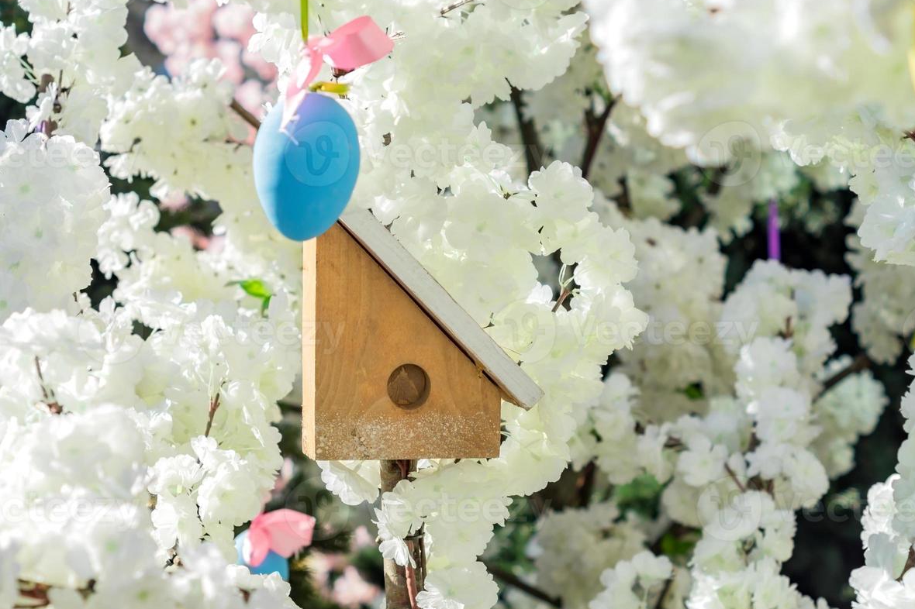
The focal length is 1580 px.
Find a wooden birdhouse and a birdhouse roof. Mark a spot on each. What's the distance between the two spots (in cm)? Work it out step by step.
Wooden birdhouse: at (395, 356), depth: about 102.9 cm
Birdhouse roof: at (441, 307), depth: about 101.5 cm
Gap across the image: about 4.3 cm
Depth gap = 102.9 - 101.5 = 1.4 cm
Total distance = sqrt(gap across the image^2 + depth gap^2) = sqrt(4.3^2 + 1.4^2) = 4.5 cm
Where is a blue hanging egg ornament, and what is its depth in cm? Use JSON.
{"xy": [305, 166], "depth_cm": 92.1}
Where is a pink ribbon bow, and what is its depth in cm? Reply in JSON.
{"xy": [336, 53], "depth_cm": 93.0}
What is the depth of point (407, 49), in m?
1.028
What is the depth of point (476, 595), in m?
1.060
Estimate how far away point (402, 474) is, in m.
1.078
